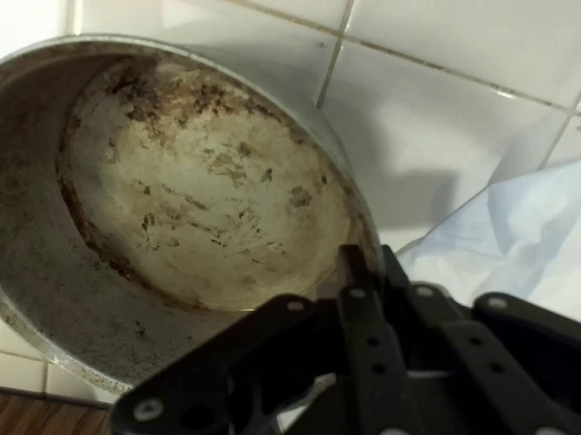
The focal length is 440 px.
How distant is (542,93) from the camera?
0.656 ft

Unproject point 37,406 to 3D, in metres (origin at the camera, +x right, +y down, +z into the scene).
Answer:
(-0.153, 0.115, 0.268)

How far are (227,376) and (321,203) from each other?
0.372 feet

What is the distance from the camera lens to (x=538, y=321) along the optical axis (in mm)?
112

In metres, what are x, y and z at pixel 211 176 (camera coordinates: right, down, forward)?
(-0.036, -0.019, 0.202)

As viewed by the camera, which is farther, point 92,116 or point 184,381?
point 92,116

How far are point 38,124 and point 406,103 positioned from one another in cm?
15.3

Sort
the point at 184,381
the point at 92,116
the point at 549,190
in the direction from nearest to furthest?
the point at 184,381 < the point at 92,116 < the point at 549,190

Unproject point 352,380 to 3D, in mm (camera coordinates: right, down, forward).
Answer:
(12, 31, 85)

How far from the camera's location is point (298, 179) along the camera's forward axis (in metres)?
0.195

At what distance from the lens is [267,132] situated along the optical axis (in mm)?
189

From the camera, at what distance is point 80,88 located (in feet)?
0.568

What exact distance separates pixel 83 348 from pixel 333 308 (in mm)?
116

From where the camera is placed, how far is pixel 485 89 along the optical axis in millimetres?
200

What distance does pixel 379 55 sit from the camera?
0.194 metres

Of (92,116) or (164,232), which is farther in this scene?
(164,232)

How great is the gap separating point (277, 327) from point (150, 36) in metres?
0.146

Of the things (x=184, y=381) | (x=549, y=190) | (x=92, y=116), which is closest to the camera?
(x=184, y=381)

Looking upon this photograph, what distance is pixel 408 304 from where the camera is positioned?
124mm

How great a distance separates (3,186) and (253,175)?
0.098m

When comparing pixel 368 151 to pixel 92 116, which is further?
pixel 368 151

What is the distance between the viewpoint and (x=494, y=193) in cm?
21.3

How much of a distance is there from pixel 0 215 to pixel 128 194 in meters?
0.052
